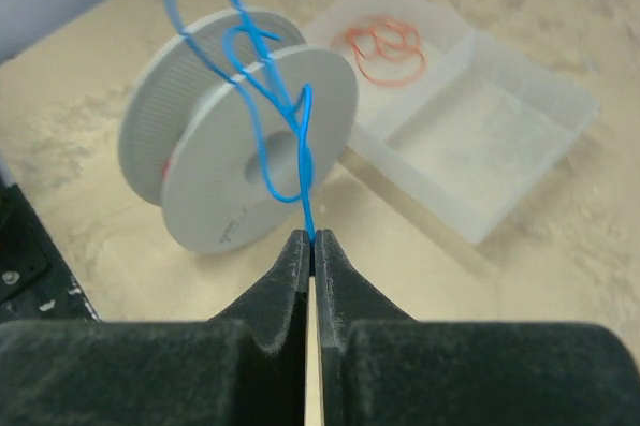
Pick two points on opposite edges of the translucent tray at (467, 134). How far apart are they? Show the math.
Real size ≈ 18.2 cm
Edges: (375, 167), (481, 33)
Size in pixels = √((481 − 375)² + (167 − 33)²) = 171 px
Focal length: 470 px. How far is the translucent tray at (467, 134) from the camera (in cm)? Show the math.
Depth = focal length × real size / size in pixels = 470 × 18.2 / 171 = 50.0 cm
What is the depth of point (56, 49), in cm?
63.8
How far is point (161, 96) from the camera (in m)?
0.342
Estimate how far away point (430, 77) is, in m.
0.488
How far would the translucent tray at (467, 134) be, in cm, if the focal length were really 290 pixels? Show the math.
Depth = focal length × real size / size in pixels = 290 × 18.2 / 171 = 30.9 cm
